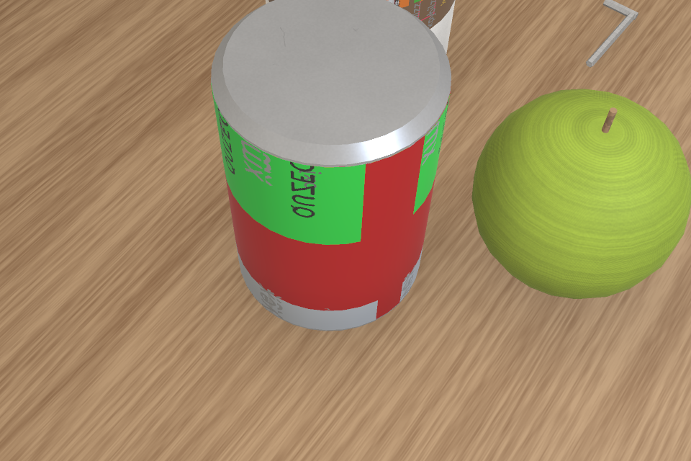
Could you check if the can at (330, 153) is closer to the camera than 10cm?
no
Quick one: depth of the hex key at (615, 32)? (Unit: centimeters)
about 42.0cm
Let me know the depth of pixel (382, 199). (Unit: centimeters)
about 25.9cm
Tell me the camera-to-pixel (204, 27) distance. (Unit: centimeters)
about 42.1cm
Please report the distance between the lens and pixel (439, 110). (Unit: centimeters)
about 25.1cm
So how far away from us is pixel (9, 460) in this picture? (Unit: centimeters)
about 29.7cm
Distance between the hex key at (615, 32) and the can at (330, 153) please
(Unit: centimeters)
about 24.2cm
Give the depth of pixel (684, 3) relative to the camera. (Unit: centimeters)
about 43.9cm
